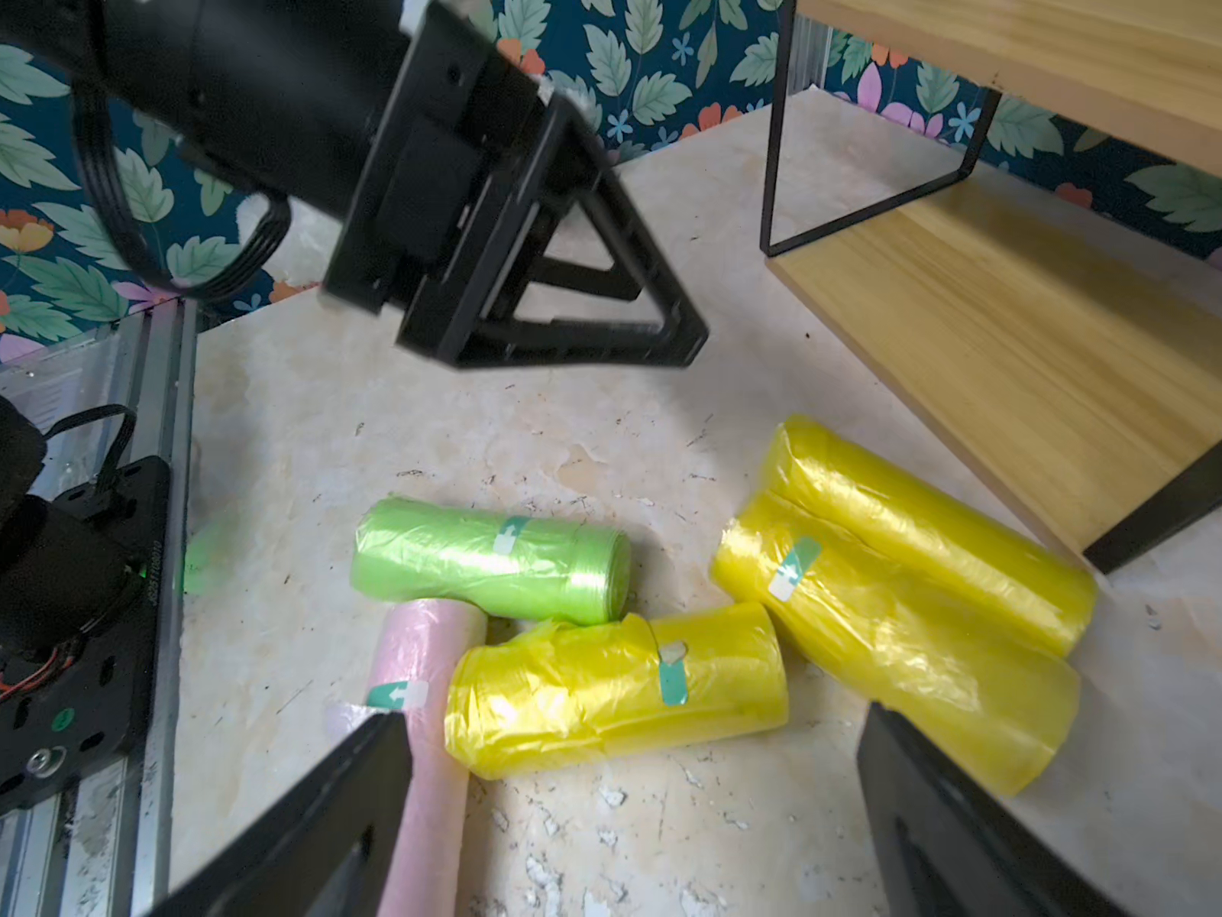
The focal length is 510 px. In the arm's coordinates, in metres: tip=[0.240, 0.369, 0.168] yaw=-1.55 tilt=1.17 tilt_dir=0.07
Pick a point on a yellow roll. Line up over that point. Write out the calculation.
Yellow roll: at (617, 698)
Going straight down, the gripper lands at: (665, 837)
Offset right in the image ≈ -0.014 m
Offset up in the image ≈ 0.038 m
Image right, in the arm's axes = (cos(yaw), sin(yaw)) = (cos(-1.55), sin(-1.55)) = (0.021, -1.000)
Image up, in the arm's axes = (-sin(yaw), cos(yaw)) = (1.000, 0.021)
Move = offset right × image right + offset up × image up = -0.014 × (0.021, -1.000) + 0.038 × (1.000, 0.021) = (0.038, 0.015) m
New position = tip + move = (0.240, 0.369) + (0.038, 0.015) = (0.278, 0.384) m
Length of the move = √(0.038² + 0.015²) = 0.041 m
Lined up before the move (within 0.02 m)? 0.041 ≥ 0.02, so no
